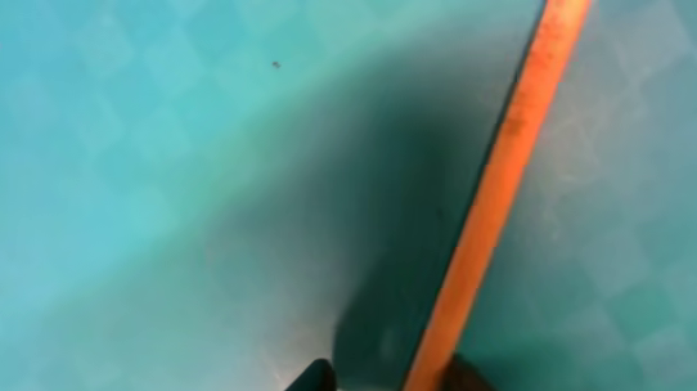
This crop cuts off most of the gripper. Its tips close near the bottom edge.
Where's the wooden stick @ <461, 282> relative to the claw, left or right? right
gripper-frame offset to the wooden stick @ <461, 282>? right 1.6 cm / up 2.1 cm / forward 0.9 cm
